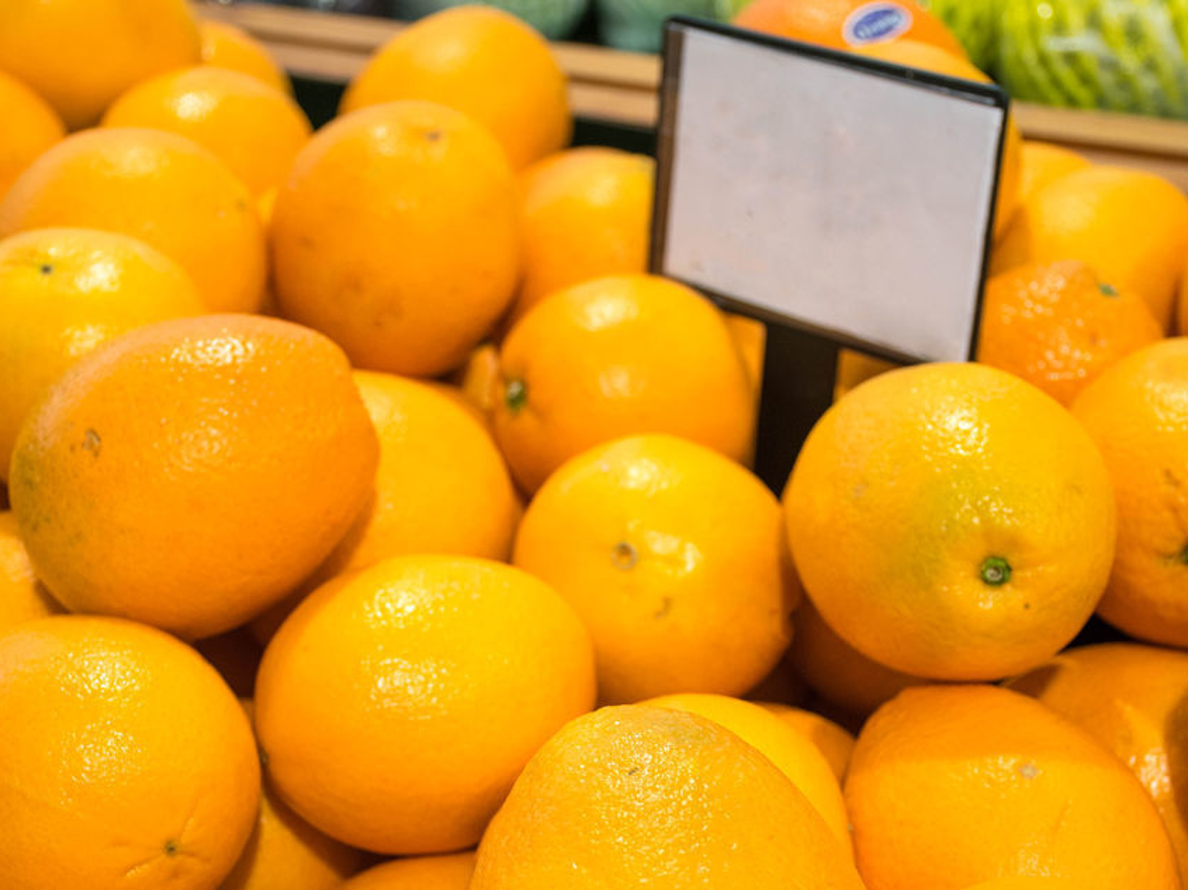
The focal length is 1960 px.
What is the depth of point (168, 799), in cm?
43.5
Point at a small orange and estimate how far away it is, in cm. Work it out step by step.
Position in the image: (194, 463)
Opposite edges: (24, 542), (359, 398)
Apparent span = sqrt((359 - 24)^2 + (542 - 398)^2) = 365 px
Physical span: about 8.6 cm
Depth = focal length * physical span / apparent span = 1960 * 8.6 / 365 = 46.2 cm
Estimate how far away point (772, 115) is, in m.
0.582
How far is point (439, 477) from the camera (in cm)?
53.1
